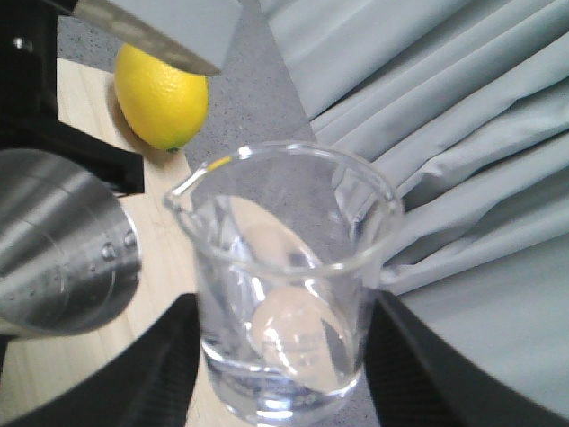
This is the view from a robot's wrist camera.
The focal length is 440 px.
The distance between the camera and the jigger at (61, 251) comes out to 0.116 m.
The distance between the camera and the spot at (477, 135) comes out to 0.520 m.
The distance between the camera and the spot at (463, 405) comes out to 0.066 m.
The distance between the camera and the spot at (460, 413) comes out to 0.064 m.
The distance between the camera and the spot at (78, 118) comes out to 0.290 m.
